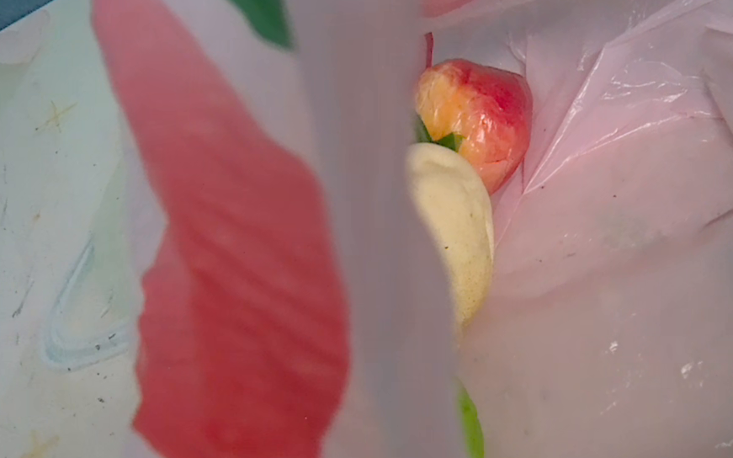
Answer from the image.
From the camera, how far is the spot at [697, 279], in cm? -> The depth is 20.8 centimetres.
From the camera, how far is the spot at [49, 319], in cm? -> The depth is 32.6 centimetres.
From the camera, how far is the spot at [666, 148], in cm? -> The depth is 23.9 centimetres.
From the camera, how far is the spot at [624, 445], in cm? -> The depth is 19.0 centimetres.
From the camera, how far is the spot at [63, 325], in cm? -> The depth is 32.1 centimetres.
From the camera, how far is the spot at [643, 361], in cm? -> The depth is 20.1 centimetres.
